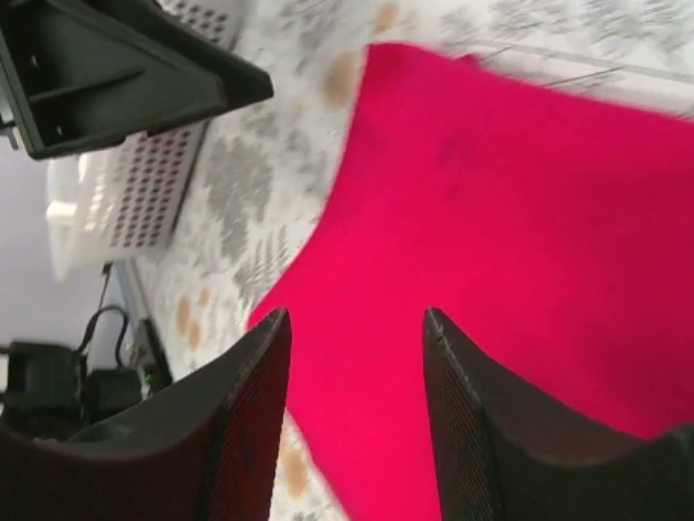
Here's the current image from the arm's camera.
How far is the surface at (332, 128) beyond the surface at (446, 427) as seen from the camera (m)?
about 0.29 m
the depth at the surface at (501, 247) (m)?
about 0.24 m
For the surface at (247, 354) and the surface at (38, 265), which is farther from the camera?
the surface at (38, 265)
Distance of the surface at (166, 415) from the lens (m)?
about 0.08 m
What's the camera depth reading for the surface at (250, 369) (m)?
about 0.10 m
